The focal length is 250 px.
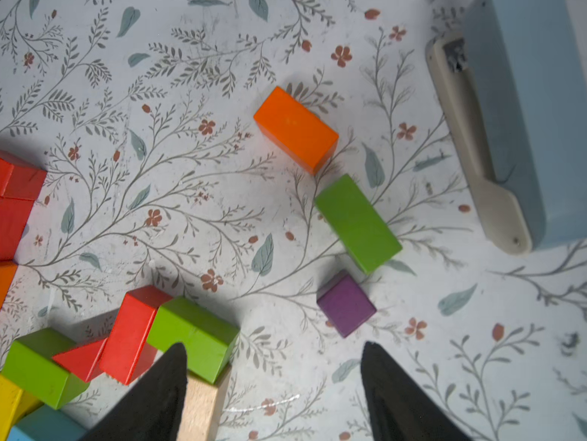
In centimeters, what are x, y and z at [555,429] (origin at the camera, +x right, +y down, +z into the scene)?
(17.6, 13.1, 18.6)

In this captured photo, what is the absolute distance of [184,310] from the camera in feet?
0.640

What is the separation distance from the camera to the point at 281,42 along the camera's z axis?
0.715ft

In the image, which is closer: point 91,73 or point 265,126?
point 265,126

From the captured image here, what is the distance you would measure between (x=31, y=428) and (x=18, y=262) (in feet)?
0.460

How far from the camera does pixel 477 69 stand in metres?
0.161

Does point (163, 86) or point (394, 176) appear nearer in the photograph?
point (394, 176)

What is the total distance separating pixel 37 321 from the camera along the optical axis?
229 millimetres

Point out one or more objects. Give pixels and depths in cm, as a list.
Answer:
- stapler (528, 123): 14.5 cm
- loose green brick (358, 222): 17.6 cm

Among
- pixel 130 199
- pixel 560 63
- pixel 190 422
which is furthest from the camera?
pixel 130 199

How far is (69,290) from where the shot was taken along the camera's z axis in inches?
8.95

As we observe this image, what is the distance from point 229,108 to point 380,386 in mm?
215

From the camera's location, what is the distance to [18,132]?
24.1 cm

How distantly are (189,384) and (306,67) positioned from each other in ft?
0.830

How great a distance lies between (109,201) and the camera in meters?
0.227

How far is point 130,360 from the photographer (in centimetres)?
18.8

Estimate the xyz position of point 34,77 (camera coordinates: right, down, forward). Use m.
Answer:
(-0.271, -0.139, 0.241)

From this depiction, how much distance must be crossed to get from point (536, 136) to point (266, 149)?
0.564ft
